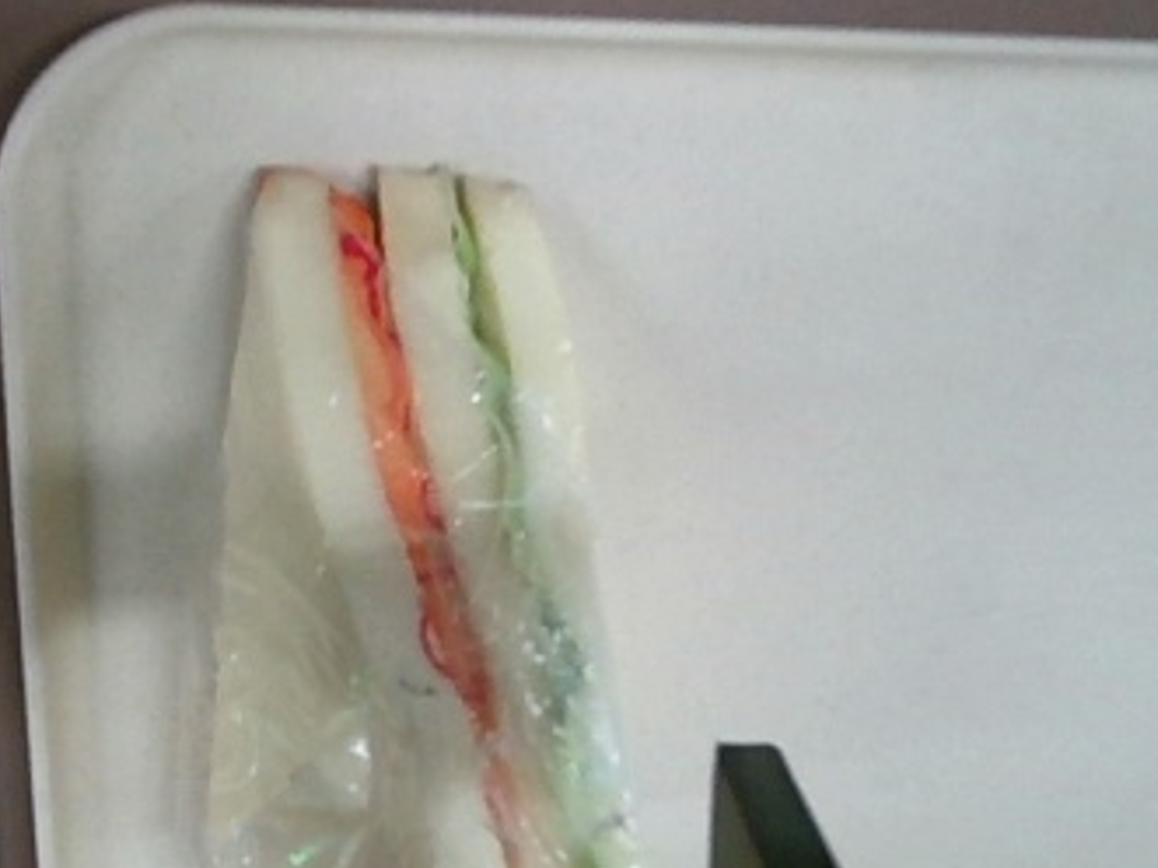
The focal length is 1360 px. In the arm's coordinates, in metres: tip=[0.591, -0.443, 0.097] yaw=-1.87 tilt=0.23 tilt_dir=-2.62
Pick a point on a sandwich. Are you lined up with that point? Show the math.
Sandwich: pixel (439, 687)
Where the gripper would land: (332, 597)
Offset right in the image ~ 0.014 m
Offset up in the image ~ -0.009 m
Image right, in the arm's axes = (cos(yaw), sin(yaw)) = (cos(-1.87), sin(-1.87)) = (-0.295, -0.956)
Image up, in the arm's axes = (-sin(yaw), cos(yaw)) = (0.956, -0.295)
Move = offset right * image right + offset up * image up = 0.014 * (-0.295, -0.956) + (-0.009) * (0.956, -0.295) = (-0.013, -0.011) m
Goal = tip + move = (0.591, -0.443) + (-0.013, -0.011) = (0.578, -0.454) m
Length of the move = sqrt((-0.013)**2 + (-0.011)**2) = 0.017 m
Lined up (within 0.02 m)? 0.017 < 0.02, so yes
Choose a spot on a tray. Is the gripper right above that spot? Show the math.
Tray: pixel (1082, 530)
Where the gripper would land: (332, 597)
Offset right in the image ~ 0.166 m
Offset up in the image ~ -0.032 m (measured in the arm's xy plane; from this camera angle, the point appears above the landing spot)
Image right, in the arm's axes = (cos(yaw), sin(yaw)) = (cos(-1.87), sin(-1.87)) = (-0.295, -0.956)
Image up, in the arm's axes = (-sin(yaw), cos(yaw)) = (0.956, -0.295)
Move = offset right * image right + offset up * image up = 0.166 * (-0.295, -0.956) + (-0.032) * (0.956, -0.295) = (-0.080, -0.149) m
Goal = tip + move = (0.591, -0.443) + (-0.080, -0.149) = (0.511, -0.592) m
Length of the move = sqrt((-0.080)**2 + (-0.149)**2) = 0.169 m
Lined up (within 0.02 m)? 0.169 >= 0.02, so no
